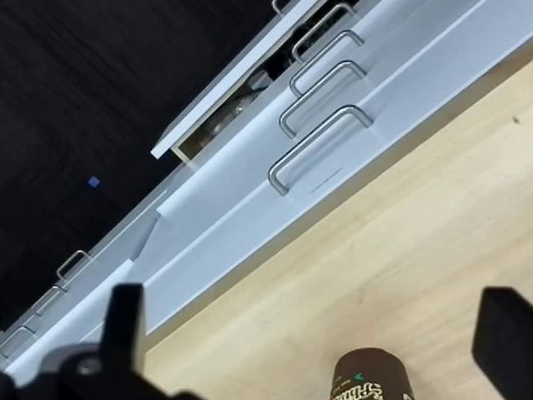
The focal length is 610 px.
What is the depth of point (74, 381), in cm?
10.9
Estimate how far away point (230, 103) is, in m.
1.118
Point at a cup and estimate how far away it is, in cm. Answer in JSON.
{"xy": [375, 394], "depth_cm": 46.4}
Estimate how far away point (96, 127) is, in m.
1.413
